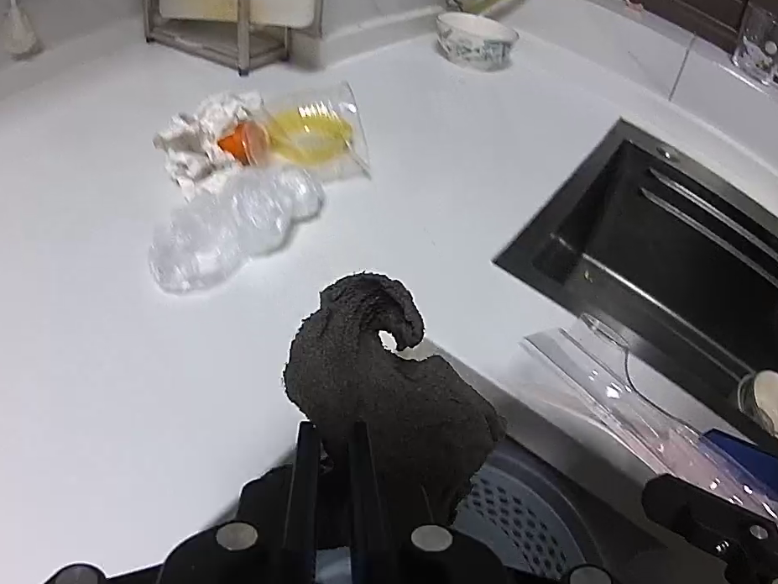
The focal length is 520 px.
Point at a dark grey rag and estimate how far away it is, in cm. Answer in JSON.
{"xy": [388, 391], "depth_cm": 12.6}
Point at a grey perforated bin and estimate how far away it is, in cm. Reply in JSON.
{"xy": [526, 522], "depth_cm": 35.2}
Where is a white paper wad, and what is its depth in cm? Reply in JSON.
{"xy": [199, 135], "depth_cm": 38.5}
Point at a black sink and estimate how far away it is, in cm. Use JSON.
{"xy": [711, 265], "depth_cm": 56.0}
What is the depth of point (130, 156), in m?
0.433
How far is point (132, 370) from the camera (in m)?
0.285
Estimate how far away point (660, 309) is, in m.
0.639
